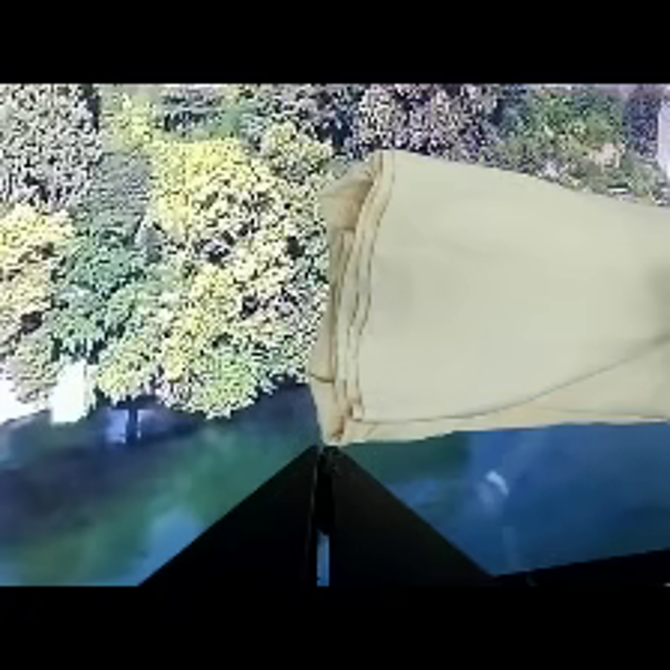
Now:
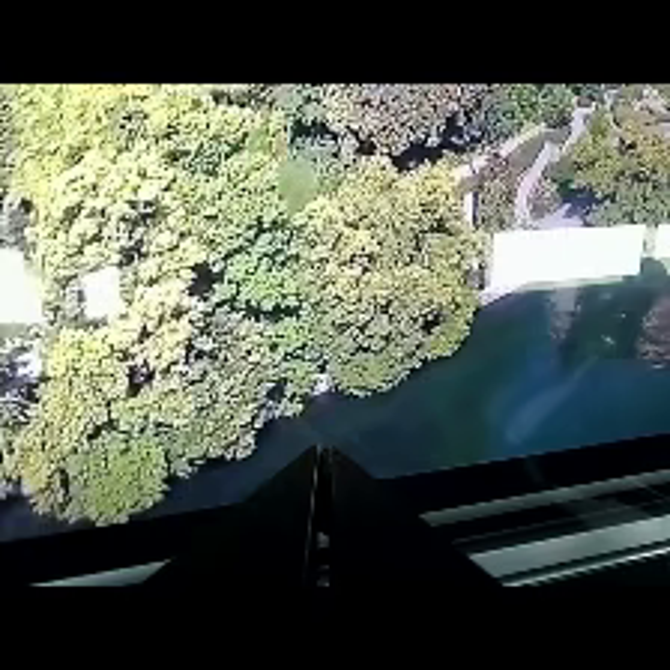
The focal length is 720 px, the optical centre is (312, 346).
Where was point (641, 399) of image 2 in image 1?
[597, 520]
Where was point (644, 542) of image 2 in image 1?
out of view
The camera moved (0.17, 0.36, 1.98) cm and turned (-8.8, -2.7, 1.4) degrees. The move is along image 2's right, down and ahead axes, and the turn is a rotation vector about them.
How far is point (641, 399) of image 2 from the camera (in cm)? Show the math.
In image 1: (597, 520)
Lens distortion: small
Without the rotation = (597, 520) rotated by (8.8, 2.7, -1.4) degrees = (632, 401)
Parallax in x = 632 - 641 = -9 px, too small to triangulate
Estimated depth ≈ 58.6 cm
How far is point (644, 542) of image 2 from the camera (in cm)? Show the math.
In image 1: out of view, so can't triangulate
Estimated depth ≈ 61.8 cm
